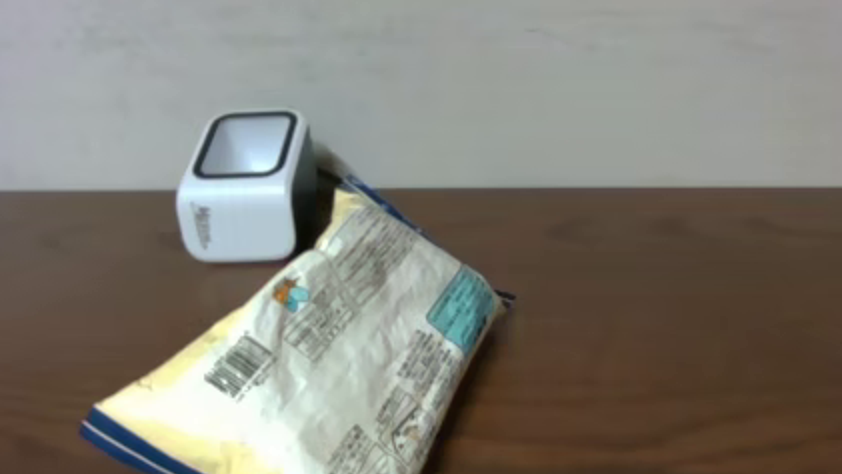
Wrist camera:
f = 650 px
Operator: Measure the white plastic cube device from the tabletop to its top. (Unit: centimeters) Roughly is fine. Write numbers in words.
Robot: Eight centimetres
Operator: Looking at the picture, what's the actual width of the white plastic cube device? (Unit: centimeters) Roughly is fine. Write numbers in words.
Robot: Ten centimetres
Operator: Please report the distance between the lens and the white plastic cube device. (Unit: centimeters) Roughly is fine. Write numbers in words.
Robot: Forty-eight centimetres
